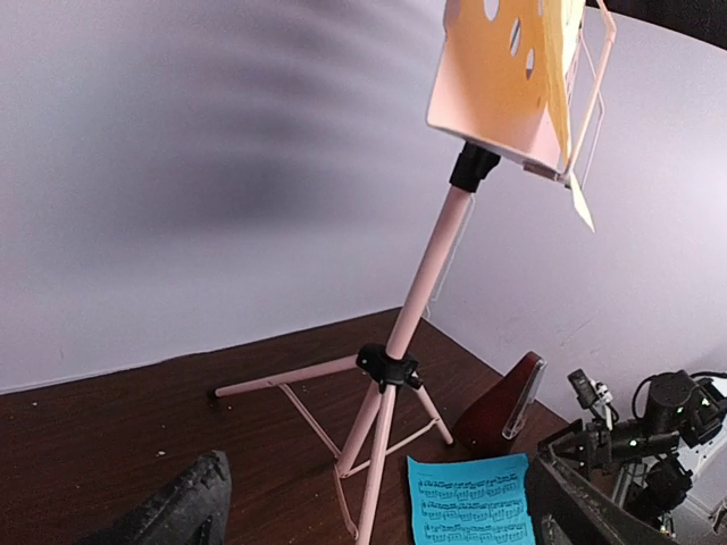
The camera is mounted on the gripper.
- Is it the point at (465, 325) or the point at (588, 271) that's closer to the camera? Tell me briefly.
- Going with the point at (588, 271).
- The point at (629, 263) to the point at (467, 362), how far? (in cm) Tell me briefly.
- Looks like 44.7 cm.
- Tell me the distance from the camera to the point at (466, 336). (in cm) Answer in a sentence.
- It's 101.5 cm away.
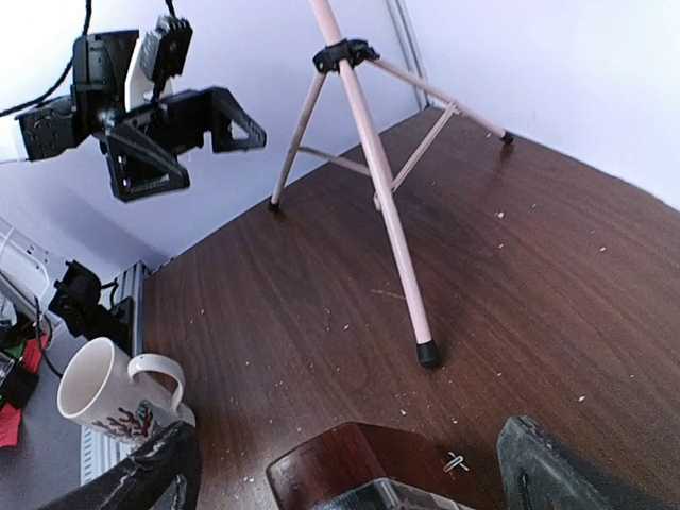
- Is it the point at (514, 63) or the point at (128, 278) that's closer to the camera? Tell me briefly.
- Going with the point at (514, 63).
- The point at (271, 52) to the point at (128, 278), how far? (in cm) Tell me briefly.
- Looks like 53.4 cm.
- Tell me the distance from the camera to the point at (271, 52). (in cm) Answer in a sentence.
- It's 59.4 cm away.
